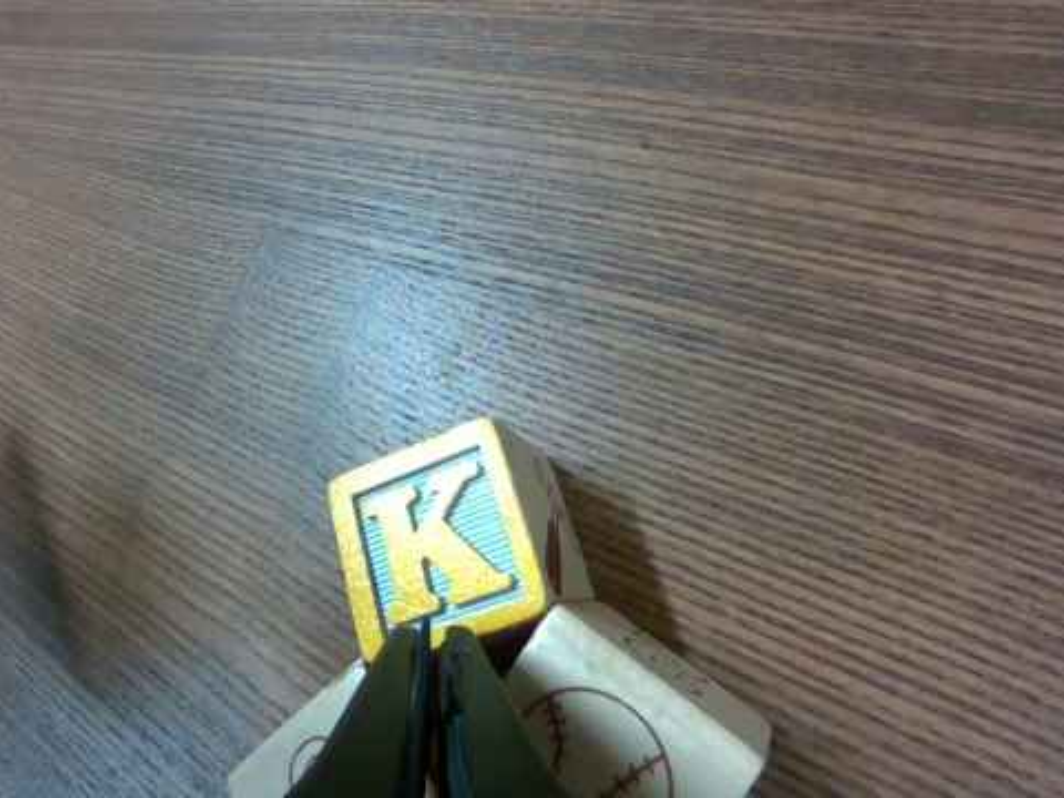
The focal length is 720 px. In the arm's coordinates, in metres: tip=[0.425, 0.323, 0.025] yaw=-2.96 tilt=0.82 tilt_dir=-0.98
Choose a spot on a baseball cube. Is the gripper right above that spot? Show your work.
Baseball cube: pixel (295, 739)
Going straight down, the gripper lands at: (512, 652)
Gap right in the image: about -0.025 m
Gap up in the image: about -0.012 m
Image right, in the arm's axes = (cos(yaw), sin(yaw)) = (cos(-2.96), sin(-2.96)) = (-0.984, -0.181)
Image up, in the arm's axes = (-sin(yaw), cos(yaw)) = (0.181, -0.984)
Move = gap right * image right + gap up * image up = -0.025 * (-0.984, -0.181) + (-0.012) * (0.181, -0.984) = (0.022, 0.016) m
Goal = tip + move = (0.425, 0.323) + (0.022, 0.016) = (0.447, 0.339) m
Length of the move = sqrt(0.022^2 + 0.016^2) = 0.027 m
Lined up (within 0.02 m)? 0.027 >= 0.02, so no
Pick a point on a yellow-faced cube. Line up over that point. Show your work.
Yellow-faced cube: pixel (457, 546)
Going straight down, the gripper lands at: (512, 652)
Gap right in the image: about 0.002 m
Gap up in the image: about 0.015 m
Image right, in the arm's axes = (cos(yaw), sin(yaw)) = (cos(-2.96), sin(-2.96)) = (-0.984, -0.181)
Image up, in the arm's axes = (-sin(yaw), cos(yaw)) = (0.181, -0.984)
Move = gap right * image right + gap up * image up = 0.002 * (-0.984, -0.181) + 0.015 * (0.181, -0.984) = (0.001, -0.015) m
Goal = tip + move = (0.425, 0.323) + (0.001, -0.015) = (0.426, 0.308) m
Length of the move = sqrt(0.001^2 + (-0.015)^2) = 0.015 m
Lined up before moving (within 0.02 m)? 0.015 < 0.02, so yes
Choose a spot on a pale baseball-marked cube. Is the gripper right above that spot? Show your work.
Pale baseball-marked cube: pixel (641, 730)
Going straight down, the gripper lands at: (512, 652)
Gap right in the image: about 0.026 m
Gap up in the image: about -0.008 m
Image right, in the arm's axes = (cos(yaw), sin(yaw)) = (cos(-2.96), sin(-2.96)) = (-0.984, -0.181)
Image up, in the arm's axes = (-sin(yaw), cos(yaw)) = (0.181, -0.984)
Move = gap right * image right + gap up * image up = 0.026 * (-0.984, -0.181) + (-0.008) * (0.181, -0.984) = (-0.027, 0.003) m
Goal = tip + move = (0.425, 0.323) + (-0.027, 0.003) = (0.398, 0.326) m
Length of the move = sqrt((-0.027)^2 + 0.003^2) = 0.027 m
Lined up (within 0.02 m)? 0.027 >= 0.02, so no
